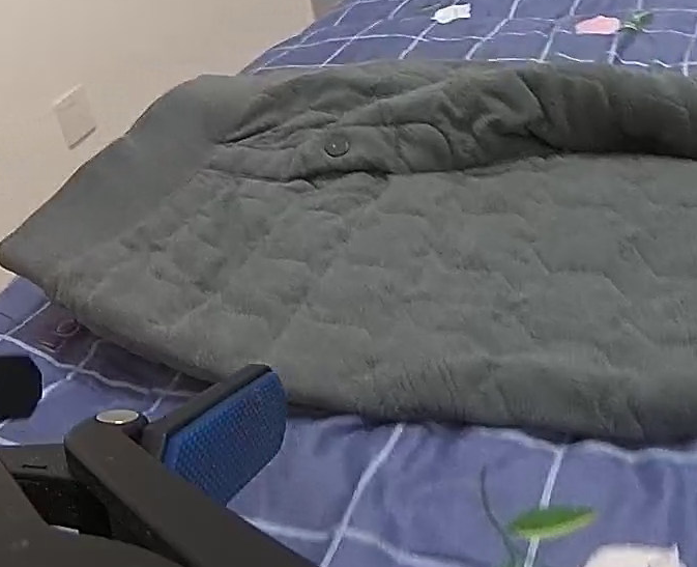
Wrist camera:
Quick sanity check: the point at x=184, y=33 more than 370 centimeters out from the camera? Answer yes or no.
=> No.
Tell me how far into the scene the point at x=586, y=247 sits, measured from the camera. Reply in plain English.
=> Estimated at 37.6 centimeters.
Verify: the point at x=124, y=205 has smaller depth from the camera than the point at x=687, y=543. Answer yes or no.
=> No.
